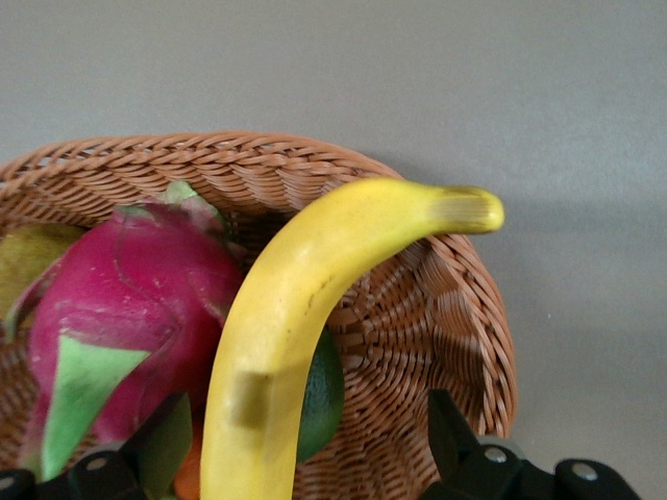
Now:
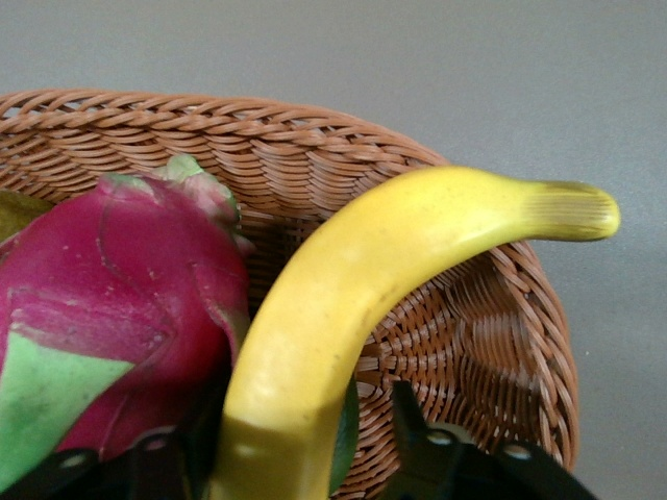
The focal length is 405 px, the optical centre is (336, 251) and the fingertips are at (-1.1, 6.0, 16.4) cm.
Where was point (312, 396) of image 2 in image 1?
[272, 361]
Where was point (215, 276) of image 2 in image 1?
[208, 280]
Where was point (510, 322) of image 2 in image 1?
[458, 297]
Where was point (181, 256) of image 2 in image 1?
[180, 267]
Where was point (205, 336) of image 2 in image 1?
[204, 327]
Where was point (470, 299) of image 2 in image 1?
[431, 279]
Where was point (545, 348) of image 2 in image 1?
[482, 317]
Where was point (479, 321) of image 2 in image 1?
[441, 297]
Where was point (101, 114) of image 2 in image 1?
[110, 157]
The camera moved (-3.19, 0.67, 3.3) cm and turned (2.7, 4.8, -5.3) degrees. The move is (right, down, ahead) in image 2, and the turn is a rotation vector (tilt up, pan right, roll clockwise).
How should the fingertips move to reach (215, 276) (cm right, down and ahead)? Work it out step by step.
Match in image 1: (208, 280)
Lens distortion: small
Corrected for the turn = (208, 280) rotated by (-2.7, -4.8, 5.3) degrees = (166, 286)
Shift in x = 166 - 215 = -49 px
Pixels from centre = 166 - 336 = -170 px
Depth = (focal length · move right - pixels from centre · move ahead) / shift = (405 · (-3.19) - (-170) · 3.3) / (-49) = (-1291.95 - (-561)) / (-49) = -730.95 / (-49) = 14.9 cm
Right of the camera = (x - centre x) · depth / focal length = (215 - 336) · 14.9 / 405 = -4.5 cm
Down from the camera = (y - centre y) · depth / focal length = (276 - 251) · 14.9 / 405 = 0.9 cm
Offset = (right, down, depth) - fingertips = (-4.5, 0.9, 14.9) - (-1.1, 6.0, 16.4) = (-3.4, -5.1, -1.5) cm
Between the fingers? no
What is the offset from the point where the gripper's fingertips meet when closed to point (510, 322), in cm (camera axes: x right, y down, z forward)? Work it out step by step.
Match in image 1: (458, 297)
Lens distortion: small
Corrected for the turn = (458, 297) rotated by (-2.7, -4.8, 5.3) degrees = (417, 325)
Shift in x = 417 - 510 = -93 px
Pixels from centre = 417 - 336 = 81 px
Depth = (focal length · move right - pixels from centre · move ahead) / shift = (405 · (-3.19) - 81 · 3.3) / (-93) = (-1291.95 - 267.3) / (-93) = -1559.25 / (-93) = 16.8 cm
Right of the camera = (x - centre x) · depth / focal length = (510 - 336) · 16.8 / 405 = 7.2 cm
Down from the camera = (y - centre y) · depth / focal length = (322 - 251) · 16.8 / 405 = 2.9 cm
Offset = (right, down, depth) - fingertips = (7.2, 2.9, 16.8) - (-1.1, 6.0, 16.4) = (8.3, -3.1, 0.4) cm
Between the fingers? no
